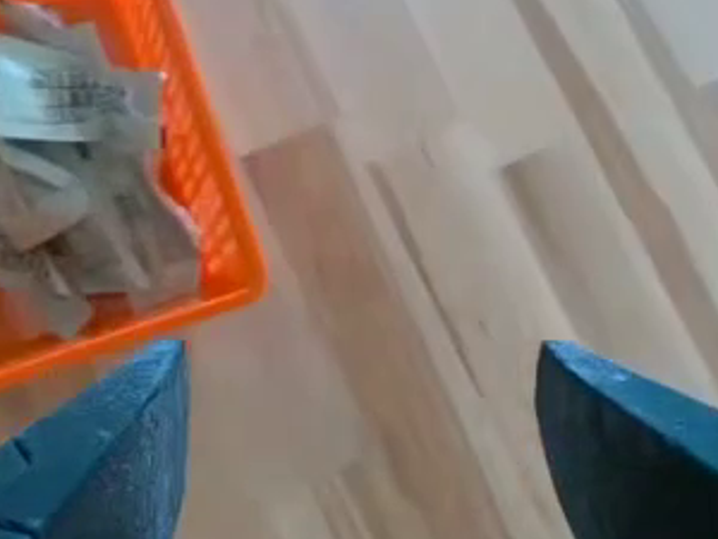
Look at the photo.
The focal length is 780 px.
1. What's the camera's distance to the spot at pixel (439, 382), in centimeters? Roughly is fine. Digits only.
29
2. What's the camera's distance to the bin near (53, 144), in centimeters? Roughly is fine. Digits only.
25
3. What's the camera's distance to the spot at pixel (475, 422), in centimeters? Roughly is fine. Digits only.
30
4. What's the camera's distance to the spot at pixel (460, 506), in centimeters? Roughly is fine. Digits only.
29
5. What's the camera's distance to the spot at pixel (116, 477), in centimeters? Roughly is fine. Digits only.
7
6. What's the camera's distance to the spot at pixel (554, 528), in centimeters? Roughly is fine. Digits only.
30
